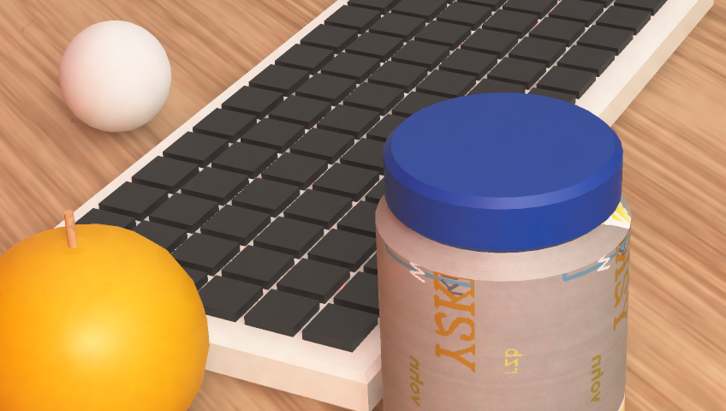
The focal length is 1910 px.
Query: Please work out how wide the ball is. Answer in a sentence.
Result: Side to side, the width of the ball is about 3.9 cm.
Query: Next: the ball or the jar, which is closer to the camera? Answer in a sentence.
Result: Comparing the ball and the jar, the smaller distance from the camera belongs to the jar.
